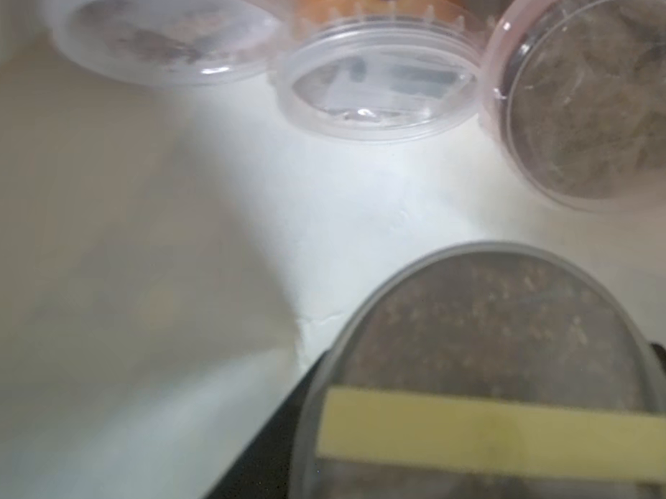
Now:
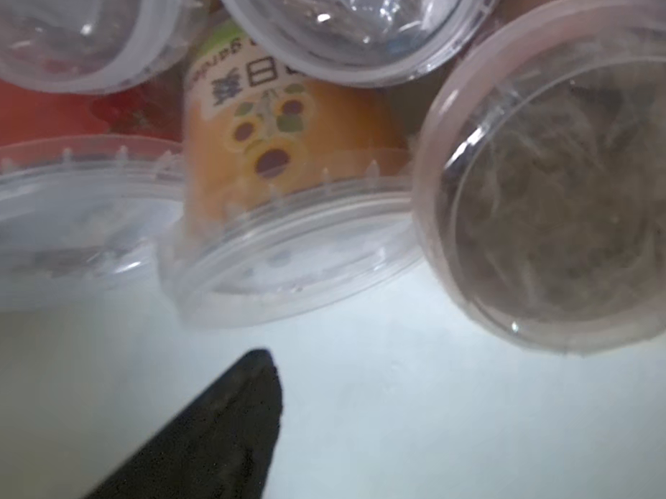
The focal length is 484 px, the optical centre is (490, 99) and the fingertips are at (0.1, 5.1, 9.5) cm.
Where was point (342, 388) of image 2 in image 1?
[358, 217]
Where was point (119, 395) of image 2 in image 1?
[166, 170]
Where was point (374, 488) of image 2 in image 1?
[368, 298]
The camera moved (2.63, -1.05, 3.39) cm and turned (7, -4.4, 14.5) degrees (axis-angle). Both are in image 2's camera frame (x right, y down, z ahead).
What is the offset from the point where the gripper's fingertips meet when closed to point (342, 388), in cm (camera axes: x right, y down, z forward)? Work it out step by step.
Same point in image 1: (358, 217)
Lens distortion: small
Without the rotation = (358, 217) rotated by (-7, 4.4, -14.5) degrees = (434, 305)
Shift in x = 434 - 342 = 92 px
Pixels from centre = 434 - 490 = -56 px
Depth = (focal length · move right - pixels from centre · move ahead) / shift = (484 · 2.63 - (-56) · 3.39) / 92 = (1272.92 - (-189.84)) / 92 = 1462.76 / 92 = 15.9 cm
Right of the camera ≈ -4.9 cm
Down from the camera ≈ 8.9 cm
From the fingertips = (right, down, depth) - fingertips = (-4.9, 8.9, 15.9) - (0.1, 5.1, 9.5) = (-5.0, 3.8, 6.4) cm
Between the fingers? no
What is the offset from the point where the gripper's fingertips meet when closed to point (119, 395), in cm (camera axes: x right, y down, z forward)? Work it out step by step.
Same point in image 1: (166, 170)
Lens distortion: small
Without the rotation = (166, 170) rotated by (-7, 4.4, -14.5) degrees = (241, 301)
Shift in x = 241 - 119 = 122 px
Pixels from centre = 241 - 490 = -249 px
Depth = (focal length · move right - pixels from centre · move ahead) / shift = (484 · 2.63 - (-249) · 3.39) / 122 = (1272.92 - (-844.11)) / 122 = 2117.03 / 122 = 17.4 cm
Right of the camera ≈ -13.4 cm
Down from the camera ≈ 10.0 cm
From the fingertips = (right, down, depth) - fingertips = (-13.4, 10.0, 17.4) - (0.1, 5.1, 9.5) = (-13.5, 4.9, 7.9) cm
Between the fingers? no
